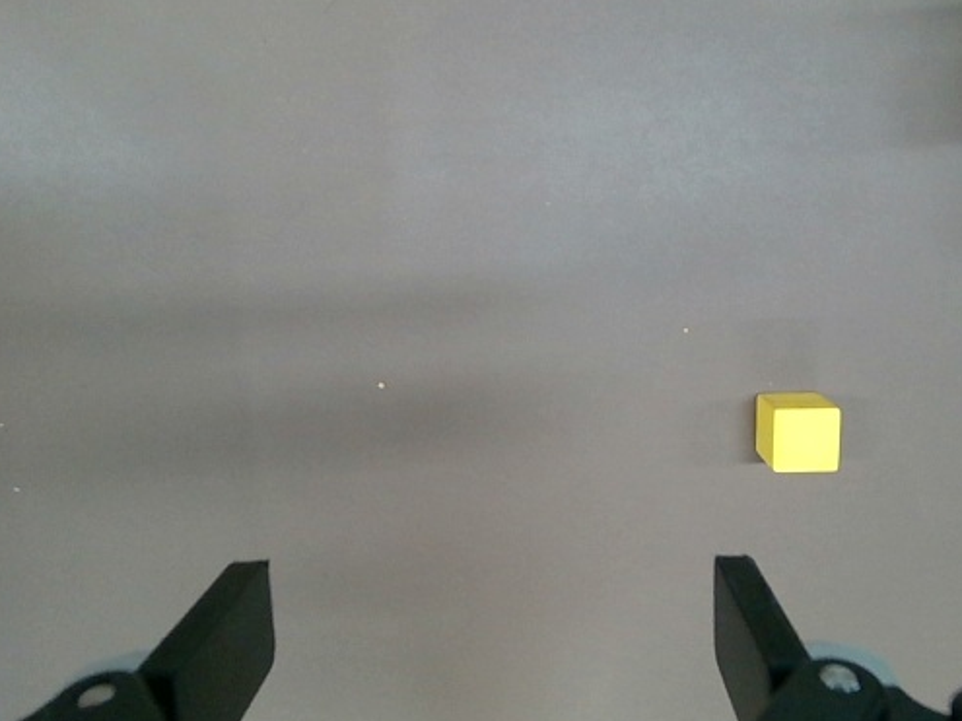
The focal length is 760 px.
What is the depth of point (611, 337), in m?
0.60
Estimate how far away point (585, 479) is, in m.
0.61
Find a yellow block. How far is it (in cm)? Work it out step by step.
Location: (799, 422)
Edge pixels: (756, 432), (838, 432)
Span in pixels = 838 - 756 = 82 px
Physical span ≈ 6.0 cm
Depth = focal length · physical span / span in pixels = 760 · 6.0 / 82 = 55.6 cm
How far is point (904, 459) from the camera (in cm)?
61.1
